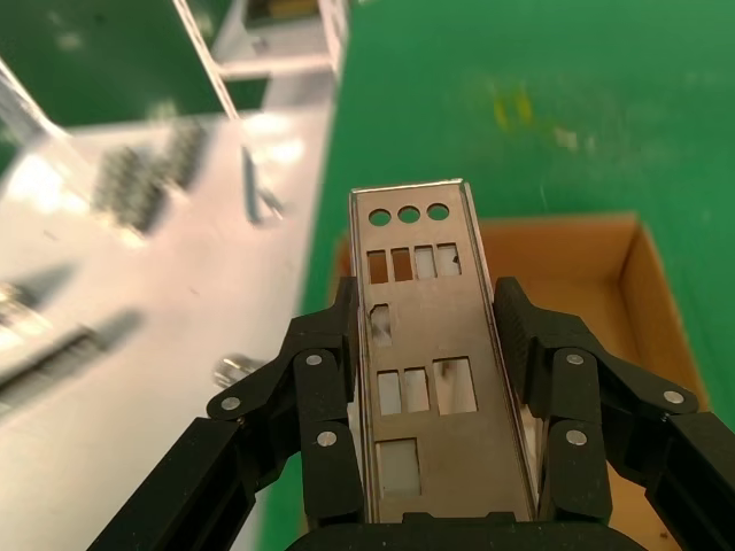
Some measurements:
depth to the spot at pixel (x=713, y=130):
15.5 inches
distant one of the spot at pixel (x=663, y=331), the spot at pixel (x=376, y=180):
The spot at pixel (x=376, y=180)
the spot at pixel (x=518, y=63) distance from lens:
19.0 inches
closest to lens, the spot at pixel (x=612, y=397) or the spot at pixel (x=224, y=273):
The spot at pixel (x=612, y=397)
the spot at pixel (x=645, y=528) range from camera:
9.3 inches
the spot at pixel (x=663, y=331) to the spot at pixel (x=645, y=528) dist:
4.0 inches
